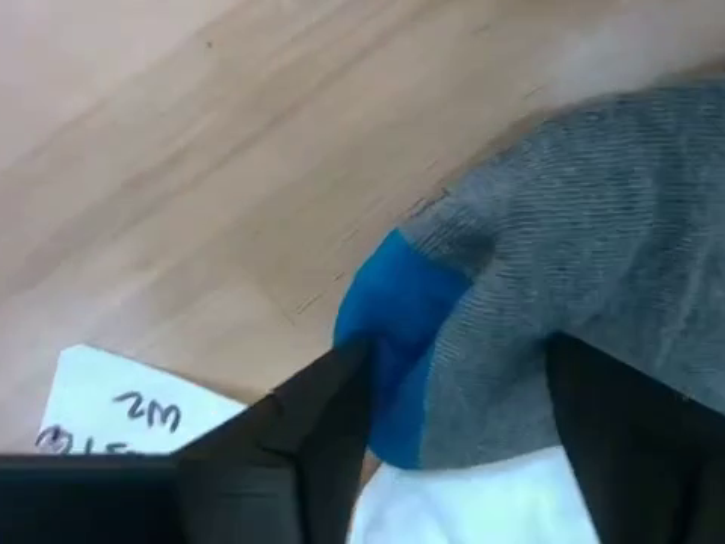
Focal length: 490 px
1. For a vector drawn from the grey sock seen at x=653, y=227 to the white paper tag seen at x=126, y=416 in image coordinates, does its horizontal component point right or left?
left
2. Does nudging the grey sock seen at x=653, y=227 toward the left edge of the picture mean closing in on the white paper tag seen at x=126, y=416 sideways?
yes
